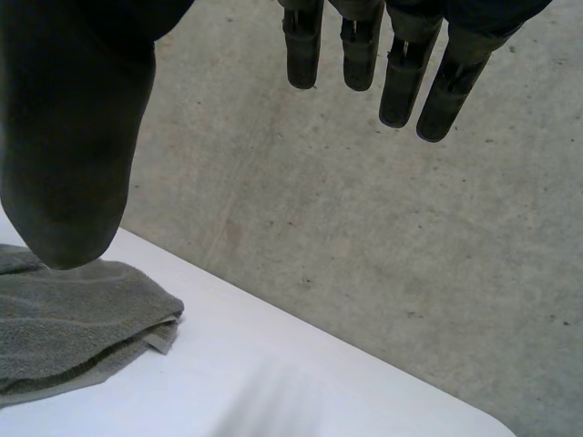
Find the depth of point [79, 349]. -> 364 mm
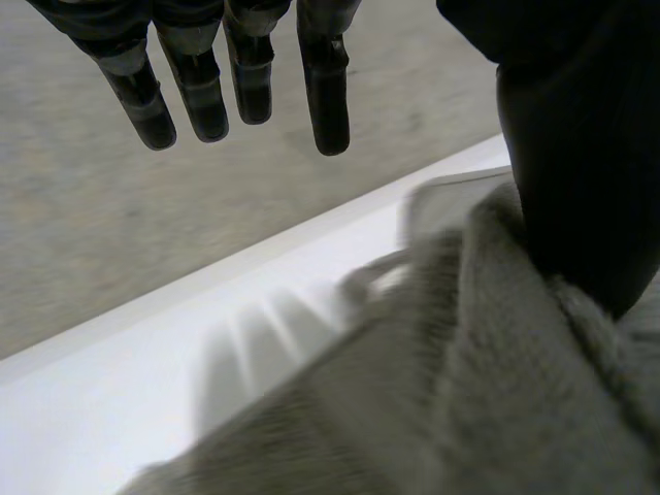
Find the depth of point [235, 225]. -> 546 mm
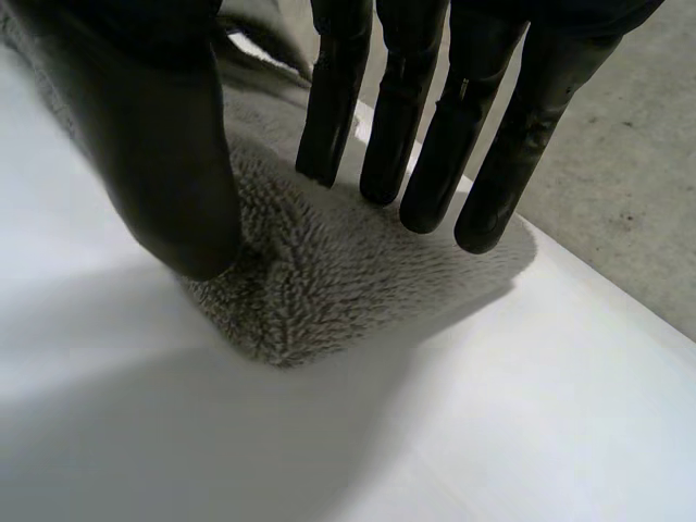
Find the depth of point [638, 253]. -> 539 mm
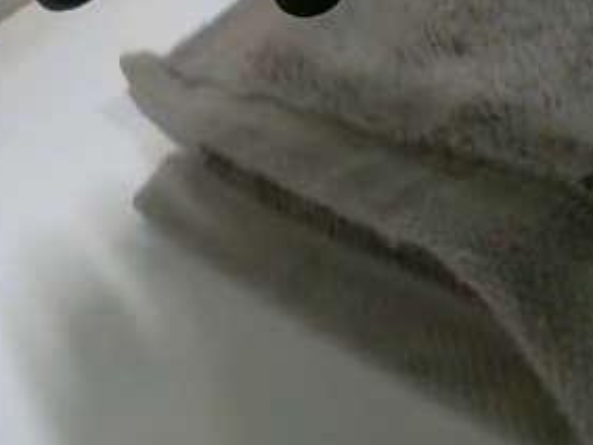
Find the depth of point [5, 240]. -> 347 mm
